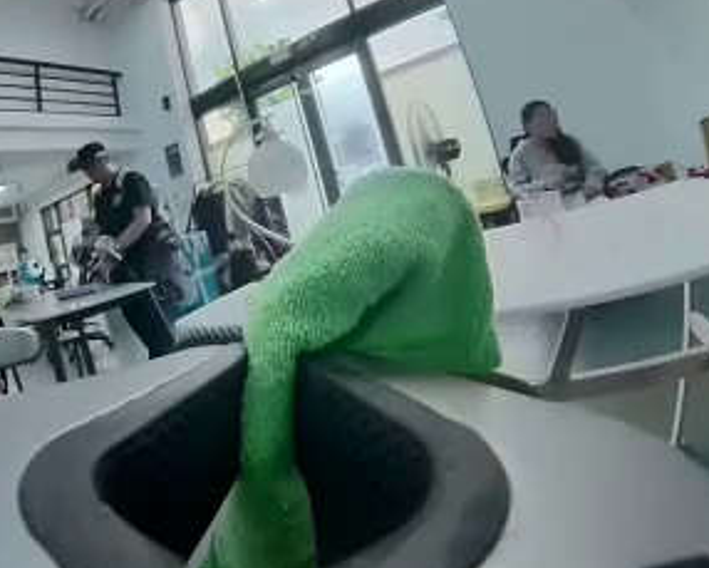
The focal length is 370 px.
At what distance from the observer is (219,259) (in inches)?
176.87

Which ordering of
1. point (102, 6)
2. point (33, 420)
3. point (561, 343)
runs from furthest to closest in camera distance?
point (102, 6) > point (561, 343) > point (33, 420)

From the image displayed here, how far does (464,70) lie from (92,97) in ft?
16.773

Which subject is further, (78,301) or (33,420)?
(78,301)

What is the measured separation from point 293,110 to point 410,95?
1.398 m

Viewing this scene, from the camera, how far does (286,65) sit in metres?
3.836

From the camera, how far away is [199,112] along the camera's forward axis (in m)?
4.488

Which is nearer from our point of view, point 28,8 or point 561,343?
point 561,343

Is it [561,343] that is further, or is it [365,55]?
[365,55]

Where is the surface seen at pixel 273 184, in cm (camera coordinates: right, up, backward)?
(-16.9, 20.7, -76.9)

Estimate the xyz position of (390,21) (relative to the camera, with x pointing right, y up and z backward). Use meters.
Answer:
(0.498, 2.652, -3.294)

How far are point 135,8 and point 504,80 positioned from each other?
5.364 metres

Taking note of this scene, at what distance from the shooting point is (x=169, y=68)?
4102mm

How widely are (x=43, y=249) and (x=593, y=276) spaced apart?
826.9cm

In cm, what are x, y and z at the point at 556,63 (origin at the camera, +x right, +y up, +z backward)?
(182.0, 171.1, -274.0)

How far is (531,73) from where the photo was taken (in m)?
2.845

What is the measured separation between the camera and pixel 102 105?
14.148ft

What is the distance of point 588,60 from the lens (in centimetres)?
263.0

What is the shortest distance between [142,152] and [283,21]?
2858 mm

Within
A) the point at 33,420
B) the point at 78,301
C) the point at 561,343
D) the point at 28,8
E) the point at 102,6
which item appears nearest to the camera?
the point at 33,420

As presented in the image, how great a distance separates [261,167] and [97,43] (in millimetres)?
5973

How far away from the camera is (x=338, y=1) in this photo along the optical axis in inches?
134.41

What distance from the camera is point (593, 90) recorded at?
2.709 metres
